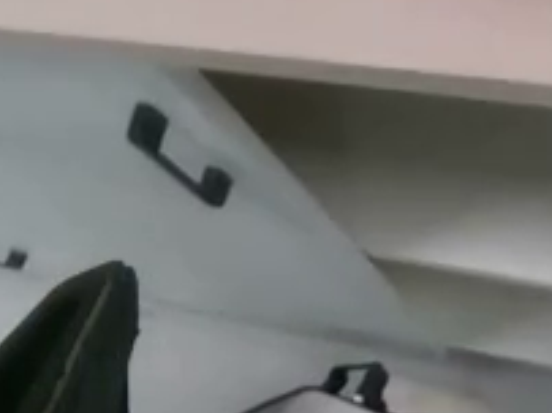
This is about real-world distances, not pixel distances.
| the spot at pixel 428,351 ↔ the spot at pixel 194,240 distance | 0.417 m |
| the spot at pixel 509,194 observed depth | 0.720 m |
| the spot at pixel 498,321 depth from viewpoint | 0.951 m |
